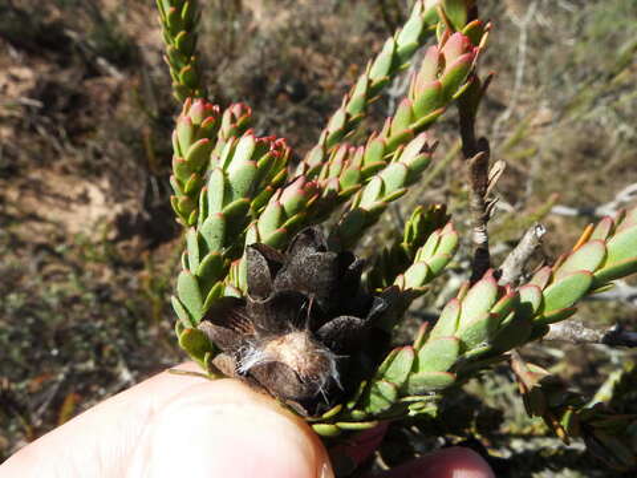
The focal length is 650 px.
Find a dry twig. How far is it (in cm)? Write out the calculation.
Pixel: (520, 255)
Opposite edges: (500, 284), (540, 225)
Size in the image = sqrt((540 - 500)^2 + (284 - 225)^2) = 71 px
Real size ≈ 1.1 cm
Depth = focal length * real size / size in the image = 650 * 1.1 / 71 = 10.1 cm
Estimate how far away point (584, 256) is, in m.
0.080
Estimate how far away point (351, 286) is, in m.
0.087
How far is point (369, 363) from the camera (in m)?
0.090
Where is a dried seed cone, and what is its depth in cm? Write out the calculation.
Pixel: (297, 324)
Opposite edges: (267, 389), (331, 251)
Size in the image = sqrt((331 - 267)^2 + (389 - 251)^2) = 152 px
Real size ≈ 2.0 cm
Depth = focal length * real size / size in the image = 650 * 2.0 / 152 = 8.6 cm
